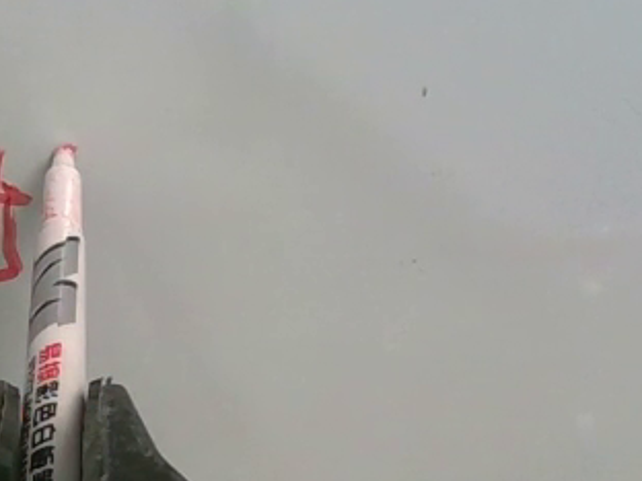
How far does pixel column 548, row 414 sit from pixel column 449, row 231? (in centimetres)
About 7.7 cm

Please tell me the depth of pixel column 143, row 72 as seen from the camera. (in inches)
About 7.5 in

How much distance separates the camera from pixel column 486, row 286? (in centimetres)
About 24.7 cm

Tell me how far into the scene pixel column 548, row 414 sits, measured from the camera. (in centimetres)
About 27.8 cm

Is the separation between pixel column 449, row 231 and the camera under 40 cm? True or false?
True

